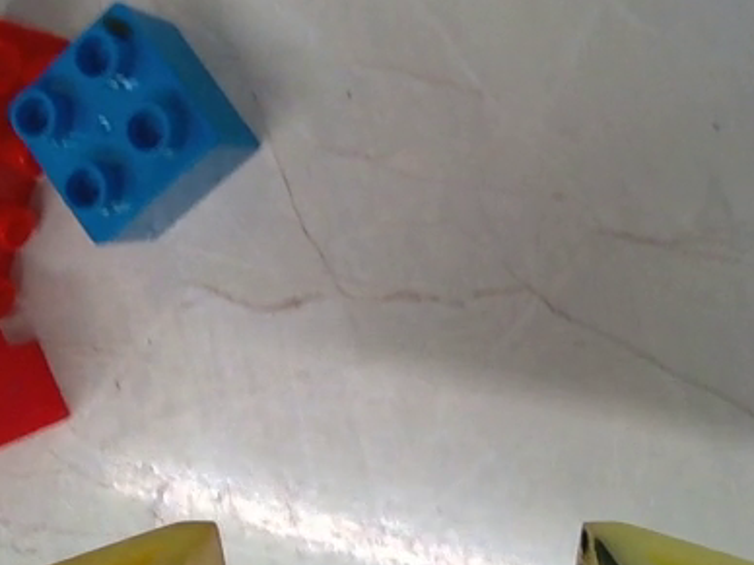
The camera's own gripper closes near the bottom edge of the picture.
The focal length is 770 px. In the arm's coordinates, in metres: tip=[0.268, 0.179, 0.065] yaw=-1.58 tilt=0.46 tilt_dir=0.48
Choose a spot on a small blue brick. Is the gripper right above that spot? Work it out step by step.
Small blue brick: at (127, 121)
Spot straight below the gripper: (462, 442)
Error right in the picture ≈ -0.053 m
Error up in the picture ≈ 0.060 m
Picture right, in the arm's axes = (cos(yaw), sin(yaw)) = (cos(-1.58), sin(-1.58)) = (-0.009, -1.000)
Picture up, in the arm's axes = (-sin(yaw), cos(yaw)) = (1.000, -0.009)
Move = error right · picture right + error up · picture up = -0.053 · (-0.009, -1.000) + 0.060 · (1.000, -0.009) = (0.060, 0.052) m
Goal = tip + move = (0.268, 0.179) + (0.060, 0.052) = (0.328, 0.231) m
Distance to move = √(0.060² + 0.052²) = 0.079 m
Lined up (within 0.02 m)? 0.079 ≥ 0.02, so no
